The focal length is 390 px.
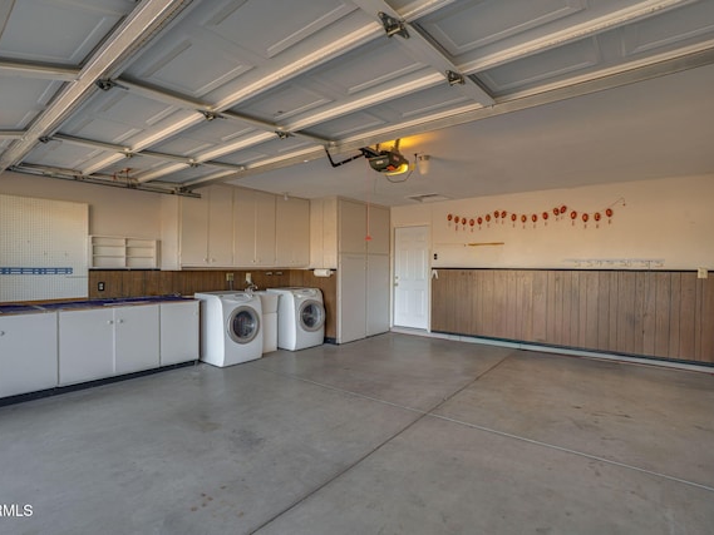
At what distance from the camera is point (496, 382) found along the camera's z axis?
436cm

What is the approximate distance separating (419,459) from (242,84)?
2.63 m

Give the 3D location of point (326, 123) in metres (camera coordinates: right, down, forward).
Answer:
(-0.23, -1.08, 2.92)

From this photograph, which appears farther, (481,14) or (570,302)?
(570,302)

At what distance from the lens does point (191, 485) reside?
89.1 inches

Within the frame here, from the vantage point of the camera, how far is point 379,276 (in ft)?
23.5

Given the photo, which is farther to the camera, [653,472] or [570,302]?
[570,302]

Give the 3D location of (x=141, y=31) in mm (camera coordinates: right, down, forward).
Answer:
(-905, -988, 1600)

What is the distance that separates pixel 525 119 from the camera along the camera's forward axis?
2.96 m

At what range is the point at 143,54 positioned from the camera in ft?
6.23

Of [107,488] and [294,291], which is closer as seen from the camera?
[107,488]

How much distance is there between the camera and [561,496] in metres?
2.26

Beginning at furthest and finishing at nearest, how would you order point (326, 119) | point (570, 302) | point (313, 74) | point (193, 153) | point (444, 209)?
1. point (444, 209)
2. point (570, 302)
3. point (193, 153)
4. point (326, 119)
5. point (313, 74)

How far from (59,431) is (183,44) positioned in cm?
295

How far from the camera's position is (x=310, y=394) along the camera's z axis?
3.88 m

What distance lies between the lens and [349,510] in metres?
2.09

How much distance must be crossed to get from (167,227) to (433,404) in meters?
3.94

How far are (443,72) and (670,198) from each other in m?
4.66

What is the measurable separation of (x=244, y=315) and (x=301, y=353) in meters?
1.04

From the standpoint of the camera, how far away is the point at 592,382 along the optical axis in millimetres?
4410

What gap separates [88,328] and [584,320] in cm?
615

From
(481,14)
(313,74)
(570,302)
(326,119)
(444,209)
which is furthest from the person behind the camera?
(444,209)

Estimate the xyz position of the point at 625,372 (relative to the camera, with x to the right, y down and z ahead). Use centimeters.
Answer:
(325, 128, 484)
